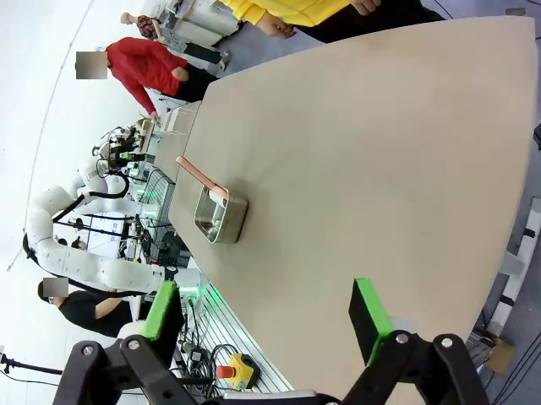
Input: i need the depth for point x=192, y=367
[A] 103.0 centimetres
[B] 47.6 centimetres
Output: A
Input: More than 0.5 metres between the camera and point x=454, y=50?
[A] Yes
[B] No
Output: B
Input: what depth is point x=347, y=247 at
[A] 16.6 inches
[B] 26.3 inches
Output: A
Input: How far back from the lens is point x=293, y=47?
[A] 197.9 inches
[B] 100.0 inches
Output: B
